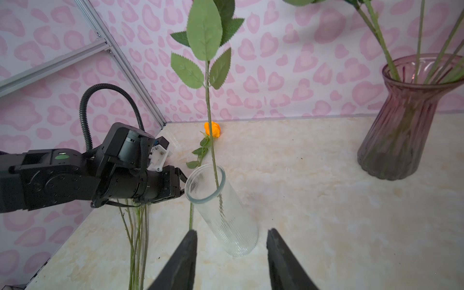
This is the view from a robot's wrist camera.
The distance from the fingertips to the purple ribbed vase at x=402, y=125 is 368 millimetres.
